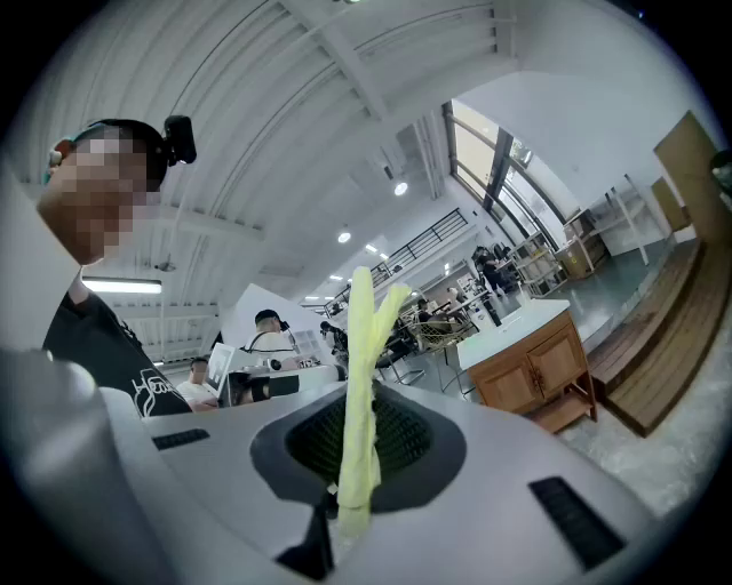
(1) Which is further off, pixel (333, 182) or pixel (388, 255)?
Solution: Pixel (388, 255)
(2) Which object has the greater depth, pixel (447, 208) or pixel (267, 240)?
Solution: Pixel (447, 208)
(3) Find the depth of pixel (422, 265).
Solution: Roughly 21.2 ft
(4) What's the range from the camera to pixel (477, 264)?
Solution: Roughly 15.2 ft
(5) What's the depth of pixel (238, 215) in this frame?
Solution: Roughly 5.1 ft
(6) Could you tell me how far apart pixel (447, 208) and pixel (238, 215) really are?
Solution: Roughly 22.5 ft
